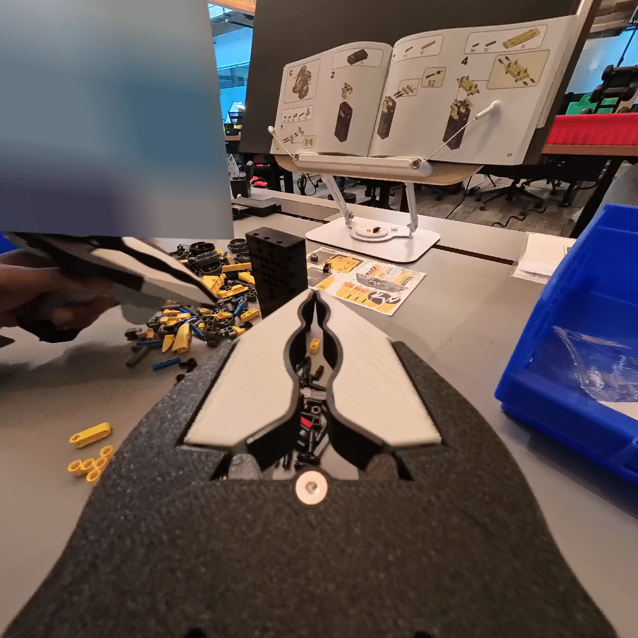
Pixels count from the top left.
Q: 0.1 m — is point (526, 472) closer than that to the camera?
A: no
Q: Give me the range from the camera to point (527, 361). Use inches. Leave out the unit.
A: 8.8
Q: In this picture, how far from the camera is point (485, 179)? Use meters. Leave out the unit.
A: 3.940
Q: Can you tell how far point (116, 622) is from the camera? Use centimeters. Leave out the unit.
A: 3.7
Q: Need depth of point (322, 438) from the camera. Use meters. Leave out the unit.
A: 0.194
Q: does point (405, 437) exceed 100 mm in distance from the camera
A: no
